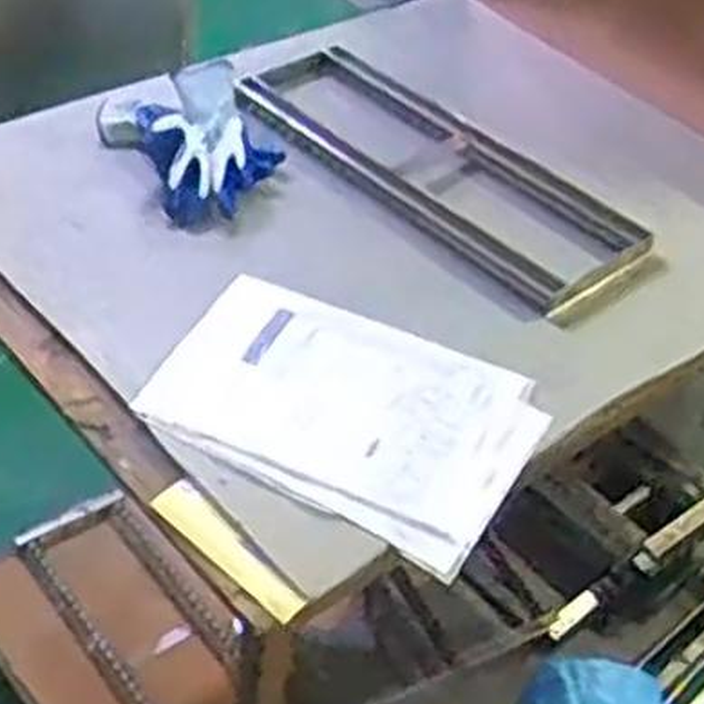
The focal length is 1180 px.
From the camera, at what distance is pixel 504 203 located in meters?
1.305

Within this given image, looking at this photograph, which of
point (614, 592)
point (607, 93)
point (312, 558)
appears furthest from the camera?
point (614, 592)

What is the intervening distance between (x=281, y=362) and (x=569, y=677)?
1.462ft

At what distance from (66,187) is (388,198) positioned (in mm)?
344

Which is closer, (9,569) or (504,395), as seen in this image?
(504,395)

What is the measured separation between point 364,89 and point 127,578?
2.567 feet

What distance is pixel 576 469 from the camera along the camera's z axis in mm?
1829

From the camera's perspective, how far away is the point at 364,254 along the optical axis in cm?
122.8

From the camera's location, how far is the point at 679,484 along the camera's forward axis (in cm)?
184.5

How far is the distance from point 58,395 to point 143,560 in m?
0.730

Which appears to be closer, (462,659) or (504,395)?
(504,395)

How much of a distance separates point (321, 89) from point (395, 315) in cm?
32.7

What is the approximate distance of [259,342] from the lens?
1.087 metres

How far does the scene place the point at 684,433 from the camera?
1.894 m

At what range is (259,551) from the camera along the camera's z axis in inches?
36.10

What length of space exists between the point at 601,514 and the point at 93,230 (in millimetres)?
987

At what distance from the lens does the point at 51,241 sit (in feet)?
3.913

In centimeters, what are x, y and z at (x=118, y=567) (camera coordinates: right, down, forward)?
(-34.3, 31.6, 170.5)

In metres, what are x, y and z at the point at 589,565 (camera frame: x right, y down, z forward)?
(0.368, 0.333, 1.859)

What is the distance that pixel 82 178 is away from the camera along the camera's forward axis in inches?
49.22

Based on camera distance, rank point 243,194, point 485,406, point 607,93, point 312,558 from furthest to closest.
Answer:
1. point 607,93
2. point 243,194
3. point 485,406
4. point 312,558

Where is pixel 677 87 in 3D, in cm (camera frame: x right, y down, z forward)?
(54.4, -44.3, 201.7)

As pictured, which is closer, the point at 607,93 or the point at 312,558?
the point at 312,558
